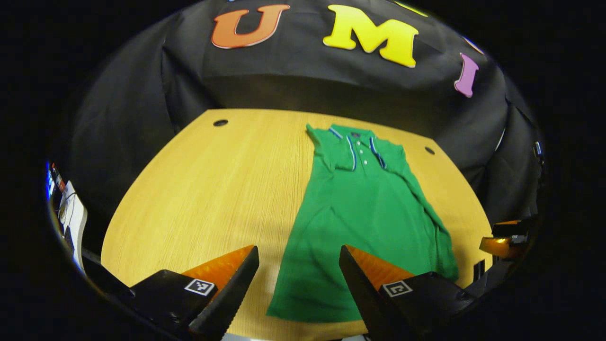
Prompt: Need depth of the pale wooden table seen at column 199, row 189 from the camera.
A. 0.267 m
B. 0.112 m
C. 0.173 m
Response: A.

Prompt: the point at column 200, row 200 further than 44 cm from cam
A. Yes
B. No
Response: B.

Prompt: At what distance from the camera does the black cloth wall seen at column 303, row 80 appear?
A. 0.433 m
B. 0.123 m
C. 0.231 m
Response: A.

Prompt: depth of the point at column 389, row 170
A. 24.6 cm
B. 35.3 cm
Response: B.

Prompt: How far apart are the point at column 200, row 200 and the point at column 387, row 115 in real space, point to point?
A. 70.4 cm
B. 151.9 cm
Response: A.

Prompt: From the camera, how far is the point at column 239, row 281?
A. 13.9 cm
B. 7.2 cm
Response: B.

